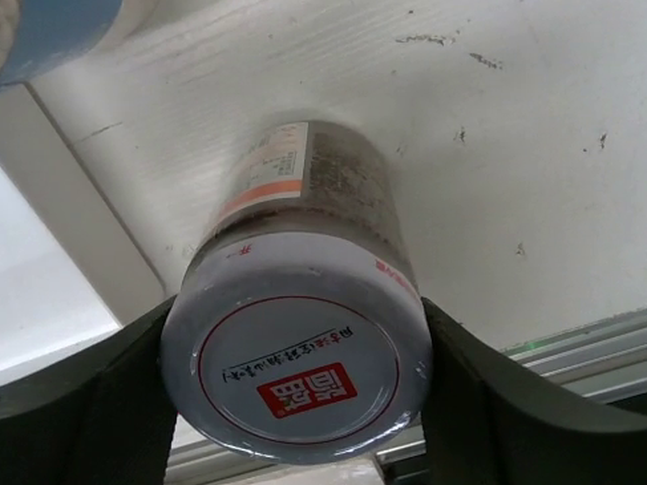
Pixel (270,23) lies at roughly 0.168m from the camera.
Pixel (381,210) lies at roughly 0.141m from the camera.
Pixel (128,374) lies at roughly 0.089m from the camera.
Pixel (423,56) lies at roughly 0.173m from the camera.
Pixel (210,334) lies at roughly 0.105m from the camera.
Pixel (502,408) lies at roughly 0.074m from the camera.
